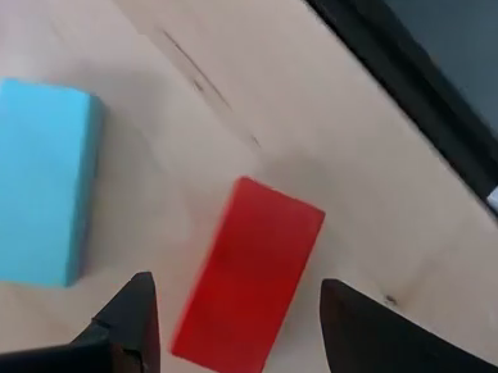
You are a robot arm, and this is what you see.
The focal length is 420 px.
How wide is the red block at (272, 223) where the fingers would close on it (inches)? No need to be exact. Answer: 1in, roughly.
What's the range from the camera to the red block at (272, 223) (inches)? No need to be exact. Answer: Roughly 5in from the viewpoint.
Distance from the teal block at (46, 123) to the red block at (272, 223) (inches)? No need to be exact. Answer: About 3in, straight-line.
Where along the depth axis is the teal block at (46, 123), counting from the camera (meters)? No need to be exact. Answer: Close to 0.13m.
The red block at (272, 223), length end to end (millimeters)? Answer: Probably 58mm.
